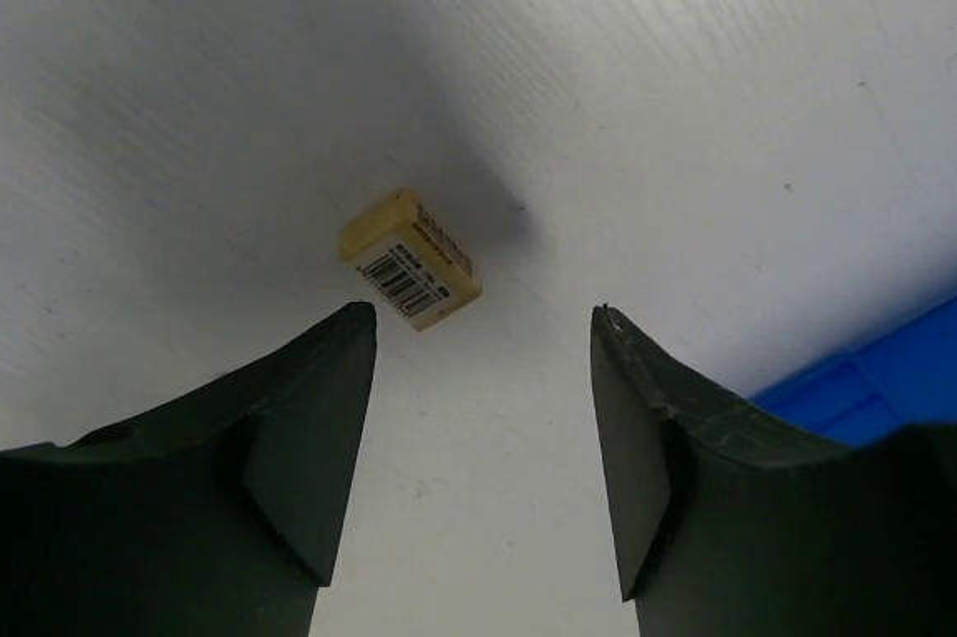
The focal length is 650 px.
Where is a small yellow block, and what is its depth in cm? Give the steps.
Pixel: (412, 257)
Endpoints: (366, 211), (450, 312)
Span in the image = sqrt((450 - 366)**2 + (312 - 211)**2) = 131 px
Actual span ~ 3.4 cm
Depth = focal length * actual span / span in the image = 650 * 3.4 / 131 = 16.9 cm
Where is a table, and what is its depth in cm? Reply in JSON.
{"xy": [732, 40], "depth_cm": 15.3}
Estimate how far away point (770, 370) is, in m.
0.225
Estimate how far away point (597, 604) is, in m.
0.306
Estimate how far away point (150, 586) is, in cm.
6.3
